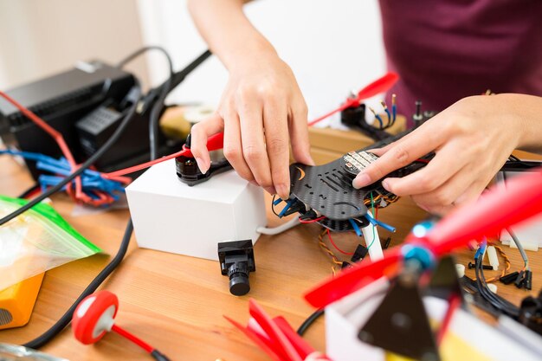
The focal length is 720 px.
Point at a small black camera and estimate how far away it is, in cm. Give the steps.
Position in the image: (237, 264)
Endpoints: (234, 241), (241, 295)
Apparent span = √((241 − 234)² + (295 − 241)²) = 54 px
Physical span ≈ 4.5 cm
Depth = focal length × physical span ÷ apparent span = 720 × 4.5 ÷ 54 = 60.0 cm
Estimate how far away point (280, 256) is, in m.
0.610
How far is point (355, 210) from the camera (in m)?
0.547
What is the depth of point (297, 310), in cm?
55.4
